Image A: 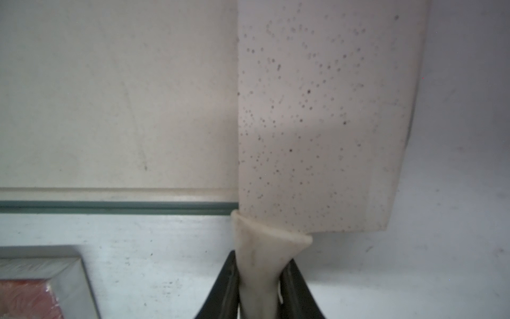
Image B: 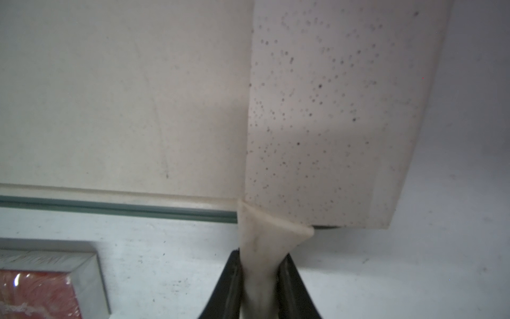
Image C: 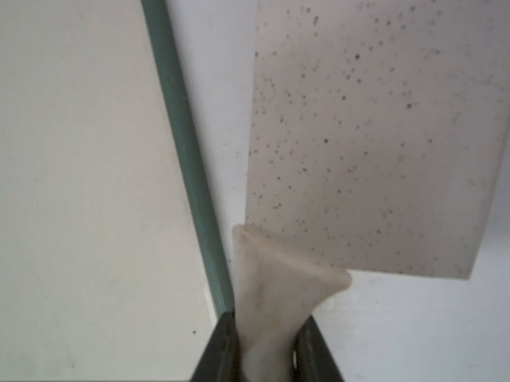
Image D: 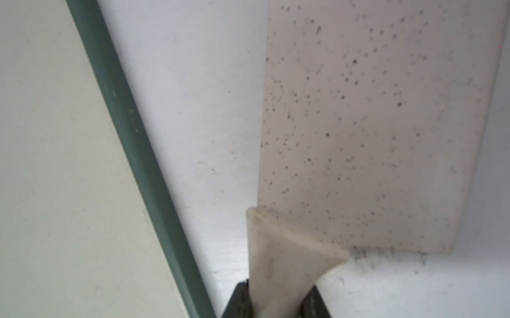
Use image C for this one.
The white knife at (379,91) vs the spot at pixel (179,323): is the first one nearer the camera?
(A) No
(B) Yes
(B) Yes
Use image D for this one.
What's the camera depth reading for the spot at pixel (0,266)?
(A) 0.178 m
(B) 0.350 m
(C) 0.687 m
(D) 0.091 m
(A) 0.178 m
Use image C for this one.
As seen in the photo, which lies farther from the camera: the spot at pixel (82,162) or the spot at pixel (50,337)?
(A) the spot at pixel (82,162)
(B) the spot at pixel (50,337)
(B) the spot at pixel (50,337)
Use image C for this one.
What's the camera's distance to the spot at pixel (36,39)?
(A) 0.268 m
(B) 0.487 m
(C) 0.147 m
(C) 0.147 m
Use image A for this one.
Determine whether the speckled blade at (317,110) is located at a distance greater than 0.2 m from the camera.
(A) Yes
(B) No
(B) No
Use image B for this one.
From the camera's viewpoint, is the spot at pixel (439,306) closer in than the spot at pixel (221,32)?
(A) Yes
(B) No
(B) No
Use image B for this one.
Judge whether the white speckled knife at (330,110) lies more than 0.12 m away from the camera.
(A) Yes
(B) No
(B) No
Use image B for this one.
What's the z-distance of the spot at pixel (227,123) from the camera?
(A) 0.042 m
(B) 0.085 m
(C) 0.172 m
(B) 0.085 m
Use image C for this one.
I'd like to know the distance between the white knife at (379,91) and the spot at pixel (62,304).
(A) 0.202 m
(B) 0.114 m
(A) 0.202 m
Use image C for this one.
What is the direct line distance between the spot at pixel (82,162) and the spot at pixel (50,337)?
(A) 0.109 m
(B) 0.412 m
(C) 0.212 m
(A) 0.109 m
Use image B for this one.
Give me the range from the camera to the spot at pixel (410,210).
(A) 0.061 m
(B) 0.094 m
(B) 0.094 m
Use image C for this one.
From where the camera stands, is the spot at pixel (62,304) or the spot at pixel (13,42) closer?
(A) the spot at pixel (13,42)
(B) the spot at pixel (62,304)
(A) the spot at pixel (13,42)
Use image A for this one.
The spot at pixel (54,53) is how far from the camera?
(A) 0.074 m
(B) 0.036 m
(A) 0.074 m
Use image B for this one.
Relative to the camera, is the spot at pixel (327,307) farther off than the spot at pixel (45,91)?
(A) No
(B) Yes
(B) Yes
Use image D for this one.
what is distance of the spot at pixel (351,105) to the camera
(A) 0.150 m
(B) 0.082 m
(B) 0.082 m
